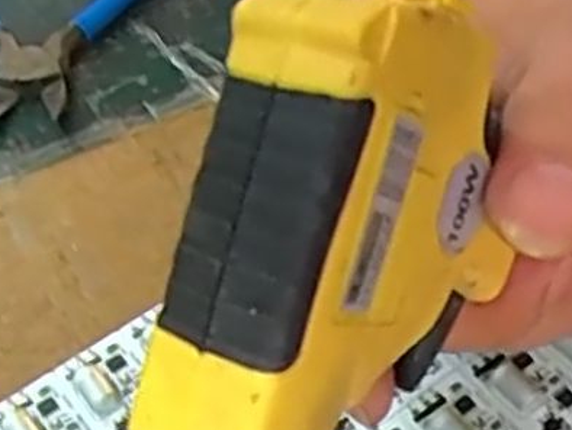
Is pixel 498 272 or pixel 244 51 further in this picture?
pixel 498 272

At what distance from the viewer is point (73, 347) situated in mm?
279

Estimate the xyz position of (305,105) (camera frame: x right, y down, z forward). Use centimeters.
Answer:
(0.3, -1.7, 14.6)

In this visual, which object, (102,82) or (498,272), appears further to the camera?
(102,82)

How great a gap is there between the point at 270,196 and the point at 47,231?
175 mm

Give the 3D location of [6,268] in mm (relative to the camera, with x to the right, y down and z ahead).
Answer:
(-88, 17, 297)

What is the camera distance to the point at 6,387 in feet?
0.884

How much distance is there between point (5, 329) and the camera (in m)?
0.282

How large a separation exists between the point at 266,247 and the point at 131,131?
0.199 meters

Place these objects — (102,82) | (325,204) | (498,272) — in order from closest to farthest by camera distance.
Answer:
1. (325,204)
2. (498,272)
3. (102,82)

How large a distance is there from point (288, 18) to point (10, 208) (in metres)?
0.191

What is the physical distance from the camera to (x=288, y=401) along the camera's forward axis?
0.148 metres

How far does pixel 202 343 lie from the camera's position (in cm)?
15.0

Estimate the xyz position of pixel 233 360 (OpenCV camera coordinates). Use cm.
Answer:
(-0.8, 2.3, 14.7)

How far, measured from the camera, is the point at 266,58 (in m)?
0.151

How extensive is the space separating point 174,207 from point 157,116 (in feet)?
0.154

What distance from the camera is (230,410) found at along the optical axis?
0.480ft

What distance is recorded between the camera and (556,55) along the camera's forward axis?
20.1 centimetres

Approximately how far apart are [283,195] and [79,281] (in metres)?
0.160

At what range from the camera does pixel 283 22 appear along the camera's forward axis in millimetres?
150

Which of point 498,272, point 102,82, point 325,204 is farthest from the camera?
point 102,82

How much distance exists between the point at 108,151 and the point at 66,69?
4.2 cm
